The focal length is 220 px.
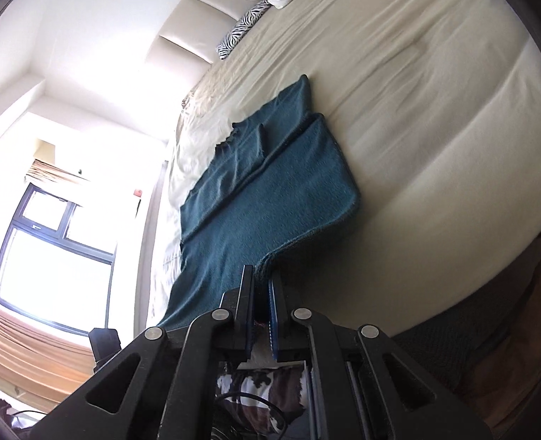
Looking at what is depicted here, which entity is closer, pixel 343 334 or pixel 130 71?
pixel 343 334

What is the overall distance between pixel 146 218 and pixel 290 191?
1.731m

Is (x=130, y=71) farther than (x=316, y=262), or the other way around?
(x=130, y=71)

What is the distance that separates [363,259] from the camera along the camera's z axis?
21.9cm

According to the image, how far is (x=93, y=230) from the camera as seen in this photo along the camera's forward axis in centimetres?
211.3

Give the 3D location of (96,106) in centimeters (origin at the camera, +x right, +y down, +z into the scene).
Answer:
(-214.5, -140.8, 178.2)

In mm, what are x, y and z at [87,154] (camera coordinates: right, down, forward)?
(-2236, -789, 1887)

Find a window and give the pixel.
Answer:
(55, 253)

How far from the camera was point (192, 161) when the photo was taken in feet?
2.792

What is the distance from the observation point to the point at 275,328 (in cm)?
7.5

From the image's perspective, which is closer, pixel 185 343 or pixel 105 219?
pixel 185 343

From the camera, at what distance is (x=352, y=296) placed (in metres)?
0.214

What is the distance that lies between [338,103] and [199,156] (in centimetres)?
61.4

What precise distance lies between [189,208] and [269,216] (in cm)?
37.8

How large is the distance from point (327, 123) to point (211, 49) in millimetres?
1771

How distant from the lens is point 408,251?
0.181 m

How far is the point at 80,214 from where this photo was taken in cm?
203.5

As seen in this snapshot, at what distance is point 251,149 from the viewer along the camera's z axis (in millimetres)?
458
